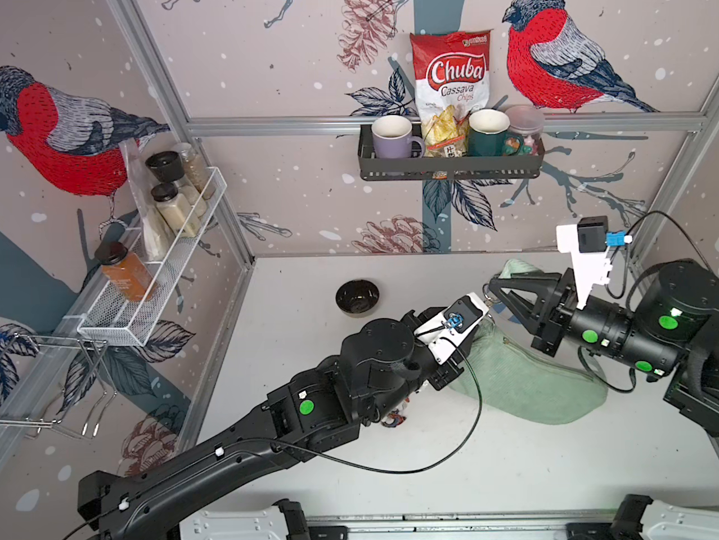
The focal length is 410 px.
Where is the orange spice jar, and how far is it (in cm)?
(122, 268), 66.3 cm
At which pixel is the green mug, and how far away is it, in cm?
(489, 134), 80.9 cm
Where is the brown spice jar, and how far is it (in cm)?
(197, 168), 86.1 cm
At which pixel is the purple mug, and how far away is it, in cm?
(392, 137), 81.6 cm
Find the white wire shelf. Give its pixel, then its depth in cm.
(130, 322), 63.0 cm
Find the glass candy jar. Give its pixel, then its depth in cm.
(527, 120), 85.9 cm
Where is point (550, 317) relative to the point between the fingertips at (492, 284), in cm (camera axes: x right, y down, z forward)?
5.8, 3.8, -4.1
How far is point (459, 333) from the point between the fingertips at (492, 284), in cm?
8.2
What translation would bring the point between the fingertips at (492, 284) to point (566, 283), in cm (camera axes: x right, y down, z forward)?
7.5, 0.0, -4.2
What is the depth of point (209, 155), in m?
1.010
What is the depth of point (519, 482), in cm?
83.1
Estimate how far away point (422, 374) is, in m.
0.493
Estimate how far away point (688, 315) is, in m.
0.356
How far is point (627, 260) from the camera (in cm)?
124.1
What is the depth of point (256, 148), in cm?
101.7
